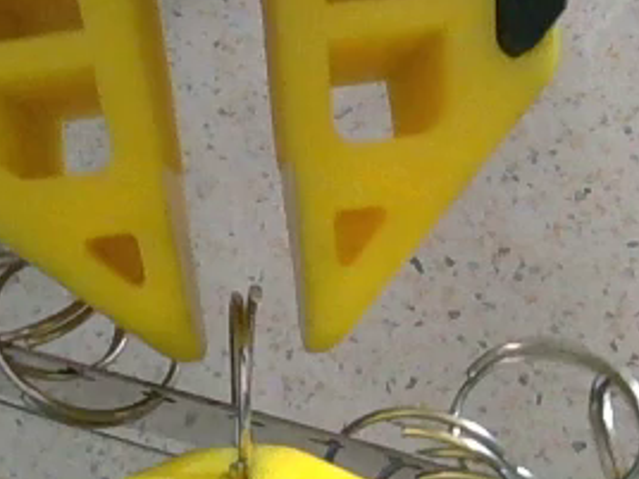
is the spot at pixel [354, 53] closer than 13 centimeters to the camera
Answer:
Yes
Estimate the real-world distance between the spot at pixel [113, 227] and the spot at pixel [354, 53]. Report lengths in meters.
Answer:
Approx. 0.028 meters
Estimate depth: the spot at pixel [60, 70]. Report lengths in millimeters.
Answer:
Approx. 81 millimeters
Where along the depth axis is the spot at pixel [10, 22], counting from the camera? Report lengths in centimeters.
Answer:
Approx. 8.9 centimeters
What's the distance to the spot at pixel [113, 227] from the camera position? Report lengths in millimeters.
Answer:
Approx. 86 millimeters
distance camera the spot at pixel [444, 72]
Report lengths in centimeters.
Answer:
Approx. 8.5 centimeters
